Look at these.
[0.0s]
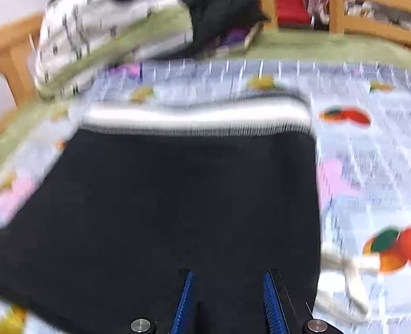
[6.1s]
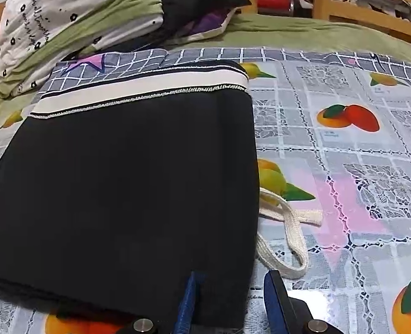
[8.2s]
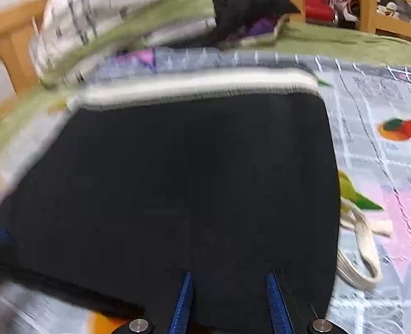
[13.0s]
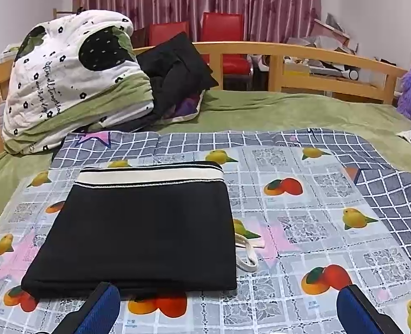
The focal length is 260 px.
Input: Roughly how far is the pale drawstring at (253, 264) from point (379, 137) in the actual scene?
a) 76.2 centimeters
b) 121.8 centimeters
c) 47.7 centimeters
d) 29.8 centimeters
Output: a
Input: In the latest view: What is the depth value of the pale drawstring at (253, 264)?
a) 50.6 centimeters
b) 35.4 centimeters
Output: b
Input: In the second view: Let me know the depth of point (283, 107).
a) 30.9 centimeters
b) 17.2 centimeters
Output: a
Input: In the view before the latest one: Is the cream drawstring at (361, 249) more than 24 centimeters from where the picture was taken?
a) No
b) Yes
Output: a
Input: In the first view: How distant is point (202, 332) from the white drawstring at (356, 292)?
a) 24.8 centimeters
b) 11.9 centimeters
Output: b
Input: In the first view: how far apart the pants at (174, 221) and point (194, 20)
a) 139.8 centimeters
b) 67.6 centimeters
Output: b
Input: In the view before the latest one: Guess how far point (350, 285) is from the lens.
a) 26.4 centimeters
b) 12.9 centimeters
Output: b
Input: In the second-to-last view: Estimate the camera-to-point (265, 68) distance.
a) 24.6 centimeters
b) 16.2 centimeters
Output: a
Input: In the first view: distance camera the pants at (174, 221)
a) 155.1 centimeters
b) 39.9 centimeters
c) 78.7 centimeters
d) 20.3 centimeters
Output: d
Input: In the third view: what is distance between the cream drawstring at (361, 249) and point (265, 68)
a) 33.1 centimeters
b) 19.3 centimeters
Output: b
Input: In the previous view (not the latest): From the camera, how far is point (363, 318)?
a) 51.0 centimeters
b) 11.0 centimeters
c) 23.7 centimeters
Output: b
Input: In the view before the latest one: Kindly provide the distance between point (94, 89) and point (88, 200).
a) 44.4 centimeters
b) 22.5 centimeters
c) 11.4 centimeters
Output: b
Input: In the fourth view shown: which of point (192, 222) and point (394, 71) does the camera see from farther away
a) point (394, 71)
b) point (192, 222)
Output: a
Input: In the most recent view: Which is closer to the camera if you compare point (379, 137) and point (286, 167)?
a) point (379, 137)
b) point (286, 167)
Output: b
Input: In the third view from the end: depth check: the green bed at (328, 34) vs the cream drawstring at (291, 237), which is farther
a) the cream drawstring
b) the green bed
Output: b
